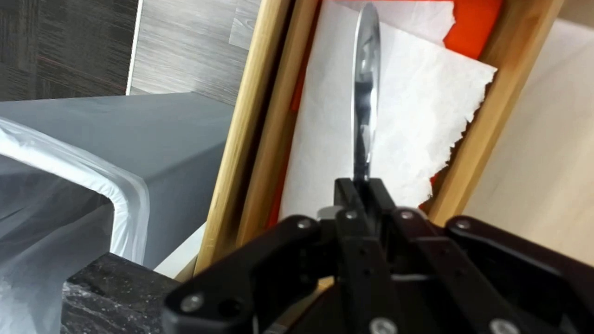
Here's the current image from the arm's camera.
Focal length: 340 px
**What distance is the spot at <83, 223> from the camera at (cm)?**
71.2

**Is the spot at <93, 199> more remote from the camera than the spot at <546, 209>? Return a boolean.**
True

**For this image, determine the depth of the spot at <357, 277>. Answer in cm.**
8.6

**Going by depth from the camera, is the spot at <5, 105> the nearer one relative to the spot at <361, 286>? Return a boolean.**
False

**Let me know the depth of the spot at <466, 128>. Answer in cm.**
26.5

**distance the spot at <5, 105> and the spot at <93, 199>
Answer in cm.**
30.1

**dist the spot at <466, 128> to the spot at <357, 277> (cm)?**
22.0

